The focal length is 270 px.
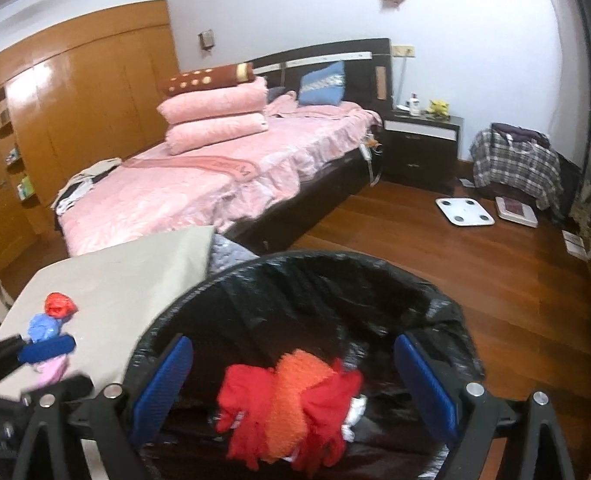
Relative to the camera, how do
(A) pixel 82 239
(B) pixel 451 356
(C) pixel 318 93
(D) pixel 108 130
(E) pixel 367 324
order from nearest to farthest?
(B) pixel 451 356, (E) pixel 367 324, (A) pixel 82 239, (C) pixel 318 93, (D) pixel 108 130

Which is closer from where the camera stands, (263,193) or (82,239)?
(82,239)

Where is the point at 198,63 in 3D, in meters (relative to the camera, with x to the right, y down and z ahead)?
(-1.195, -2.250, 2.644)

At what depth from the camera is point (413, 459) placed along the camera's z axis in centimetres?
14.5

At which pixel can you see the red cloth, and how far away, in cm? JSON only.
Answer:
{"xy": [245, 398], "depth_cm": 28.0}

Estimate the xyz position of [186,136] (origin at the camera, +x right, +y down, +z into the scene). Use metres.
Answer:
(-0.599, -0.584, 1.312)

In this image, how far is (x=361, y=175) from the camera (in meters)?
1.579

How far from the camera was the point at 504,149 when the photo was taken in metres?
1.138

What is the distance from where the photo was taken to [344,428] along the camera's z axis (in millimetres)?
239

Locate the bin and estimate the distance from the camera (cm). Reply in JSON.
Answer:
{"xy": [444, 307], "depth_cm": 21.7}

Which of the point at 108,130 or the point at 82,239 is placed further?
the point at 108,130

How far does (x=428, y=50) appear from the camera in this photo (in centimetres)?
130.6

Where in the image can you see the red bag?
(59,305)

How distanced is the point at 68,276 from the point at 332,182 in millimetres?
1225

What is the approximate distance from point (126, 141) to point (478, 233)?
362.4cm

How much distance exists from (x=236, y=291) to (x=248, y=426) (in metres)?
0.174

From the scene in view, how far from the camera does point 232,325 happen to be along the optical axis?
0.327 m

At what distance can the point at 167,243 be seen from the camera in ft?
1.509

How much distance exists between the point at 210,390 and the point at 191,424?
5.8 centimetres

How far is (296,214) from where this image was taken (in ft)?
3.945
